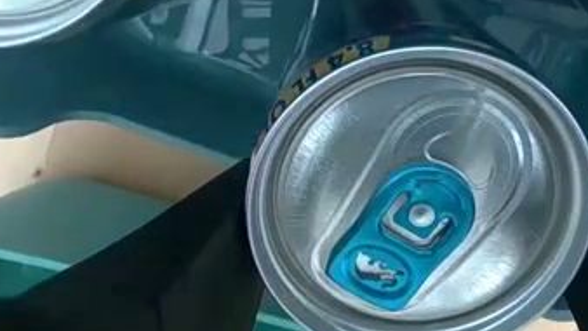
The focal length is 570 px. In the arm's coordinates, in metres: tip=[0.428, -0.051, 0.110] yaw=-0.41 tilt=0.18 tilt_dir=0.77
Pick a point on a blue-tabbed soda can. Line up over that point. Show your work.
Blue-tabbed soda can: pixel (418, 209)
Going straight down, the gripper lands at: (418, 183)
Error right in the image: about -0.004 m
Error up in the image: about 0.007 m (measured in the arm's xy plane; from this camera angle, the point appears below the landing spot)
Image right, in the arm's axes = (cos(yaw), sin(yaw)) = (cos(-0.41), sin(-0.41)) = (0.917, -0.399)
Image up, in the arm's axes = (-sin(yaw), cos(yaw)) = (0.399, 0.917)
Move = error right * image right + error up * image up = -0.004 * (0.917, -0.399) + 0.007 * (0.399, 0.917) = (-0.001, 0.008) m
New position = tip + move = (0.428, -0.051) + (-0.001, 0.008) = (0.427, -0.043) m
Length of the move = sqrt((-0.001)^2 + 0.008^2) = 0.008 m
Lined up already (within 0.02 m)? 0.008 < 0.02, so yes
